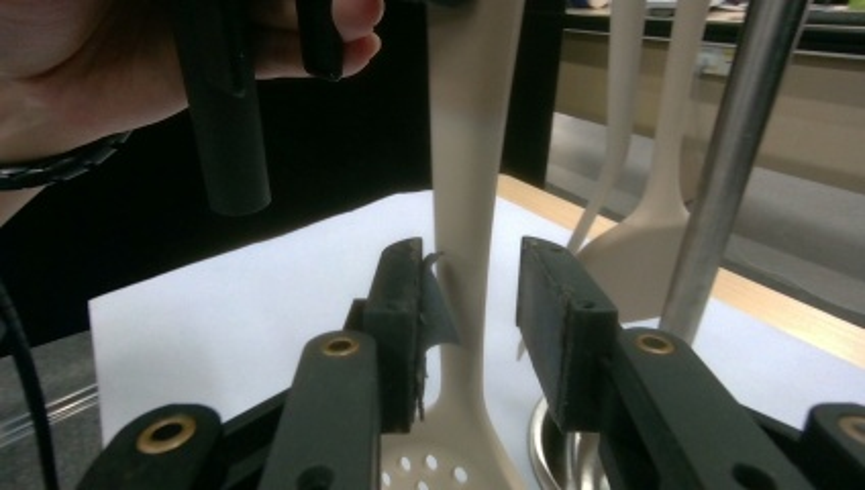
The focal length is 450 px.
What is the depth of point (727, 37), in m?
1.291
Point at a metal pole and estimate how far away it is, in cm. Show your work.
Location: (735, 154)
Edge pixels: (706, 157), (750, 172)
Apparent size = sqrt((750 - 706)**2 + (172 - 157)**2) = 46 px
True size ~ 1.8 cm
Distance from the camera = focal length * true size / apparent size = 450 * 1.8 / 46 = 17.6 cm
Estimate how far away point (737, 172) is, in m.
0.182
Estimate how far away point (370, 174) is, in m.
1.109
